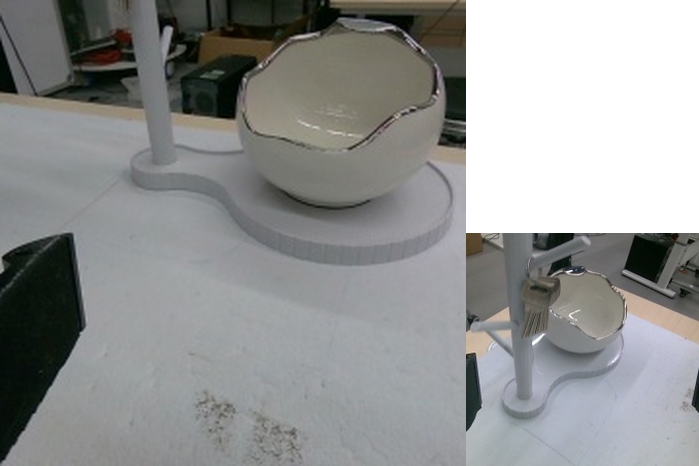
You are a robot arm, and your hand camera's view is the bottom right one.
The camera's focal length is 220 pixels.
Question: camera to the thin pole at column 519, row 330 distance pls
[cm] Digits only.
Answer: 19.6

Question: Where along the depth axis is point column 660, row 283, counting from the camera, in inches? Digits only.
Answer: 74.5

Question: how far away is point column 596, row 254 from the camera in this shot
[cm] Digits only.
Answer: 227.4

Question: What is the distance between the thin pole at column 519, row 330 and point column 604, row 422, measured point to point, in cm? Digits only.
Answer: 16.9

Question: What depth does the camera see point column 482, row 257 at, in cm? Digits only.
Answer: 185.0

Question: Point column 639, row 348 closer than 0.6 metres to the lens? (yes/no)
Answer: Yes.

